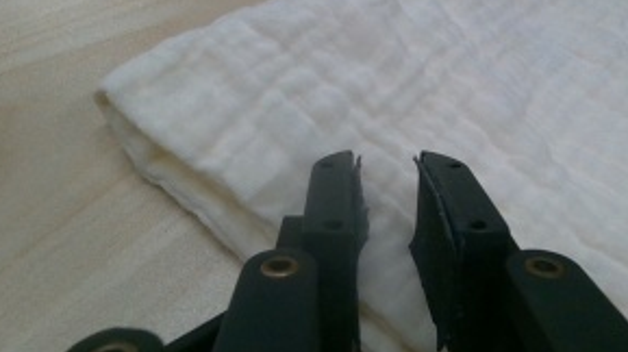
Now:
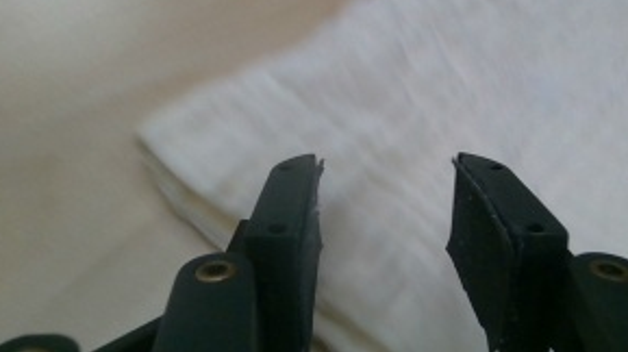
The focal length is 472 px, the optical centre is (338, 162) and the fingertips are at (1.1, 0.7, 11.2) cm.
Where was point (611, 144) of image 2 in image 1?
[622, 98]
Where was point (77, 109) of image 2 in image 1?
[35, 57]
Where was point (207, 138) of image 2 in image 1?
[179, 93]
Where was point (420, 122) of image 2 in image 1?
[416, 72]
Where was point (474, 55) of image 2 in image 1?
[472, 3]
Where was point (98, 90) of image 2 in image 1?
[61, 37]
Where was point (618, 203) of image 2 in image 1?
out of view
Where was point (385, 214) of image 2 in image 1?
[380, 175]
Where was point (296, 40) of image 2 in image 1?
out of view
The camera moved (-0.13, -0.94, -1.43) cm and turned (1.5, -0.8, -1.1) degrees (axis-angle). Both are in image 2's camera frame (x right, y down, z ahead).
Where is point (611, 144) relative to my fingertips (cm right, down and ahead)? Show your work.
Same point in image 1: (622, 98)
Lens distortion: small
Without the rotation = (622, 98) rotated by (-1.5, 0.8, 1.1) degrees = (631, 116)
Parallax in y = 116 - 144 = -28 px
Pixels from centre = 116 - 162 = -46 px
Depth = (focal length * move down - pixels from centre * move ahead) / parallax = (472 * (-0.94) - (-46) * (-1.43)) / (-28) = (-443.68 - 65.78) / (-28) = -509.46 / (-28) = 18.2 cm
Right of the camera = (x - centre x) * depth / focal length = (611 - 338) * 18.2 / 472 = 10.5 cm
Down from the camera = (y - centre y) * depth / focal length = (144 - 162) * 18.2 / 472 = -0.7 cm
From the fingertips = (right, down, depth) - fingertips = (10.5, -0.7, 18.2) - (1.1, 0.7, 11.2) = (9.4, -1.4, 7.0) cm
Would the fingertips close on that exact spot? no
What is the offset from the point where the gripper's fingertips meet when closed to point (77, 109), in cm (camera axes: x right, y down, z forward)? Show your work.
Same point in image 1: (35, 57)
Lens distortion: small
Without the rotation = (35, 57) rotated by (-1.5, 0.8, 1.1) degrees = (48, 65)
Parallax in y = 65 - 109 = -44 px
Pixels from centre = 65 - 162 = -97 px
Depth = (focal length * move down - pixels from centre * move ahead) / parallax = (472 * (-0.94) - (-97) * (-1.43)) / (-44) = (-443.68 - 138.71) / (-44) = -582.39 / (-44) = 13.2 cm
Right of the camera = (x - centre x) * depth / focal length = (77 - 338) * 13.2 / 472 = -7.3 cm
Down from the camera = (y - centre y) * depth / focal length = (109 - 162) * 13.2 / 472 = -1.5 cm
From the fingertips = (right, down, depth) - fingertips = (-7.3, -1.5, 13.2) - (1.1, 0.7, 11.2) = (-8.4, -2.2, 2.0) cm
Would the fingertips close on that exact spot? no
